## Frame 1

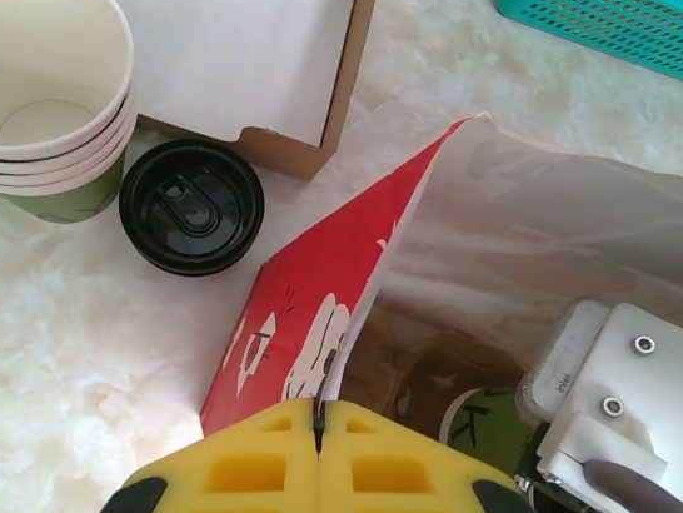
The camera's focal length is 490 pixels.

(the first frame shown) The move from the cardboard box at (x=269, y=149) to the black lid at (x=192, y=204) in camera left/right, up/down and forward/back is 51 mm to the left, 38 mm down and 9 mm back.
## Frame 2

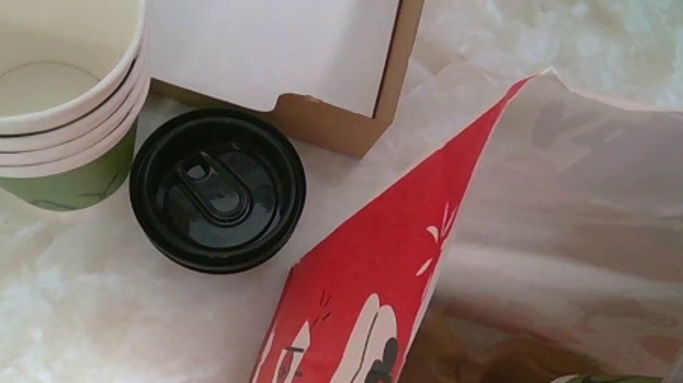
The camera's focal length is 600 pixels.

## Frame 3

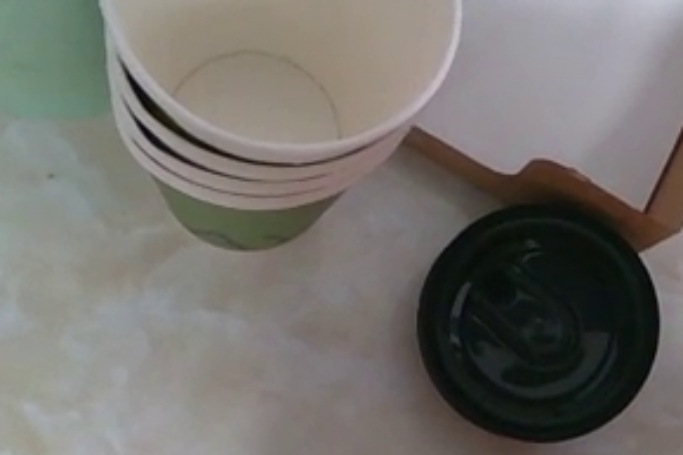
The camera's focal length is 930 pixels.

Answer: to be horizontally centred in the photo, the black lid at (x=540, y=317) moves left.
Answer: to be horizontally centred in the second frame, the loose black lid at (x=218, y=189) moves right.
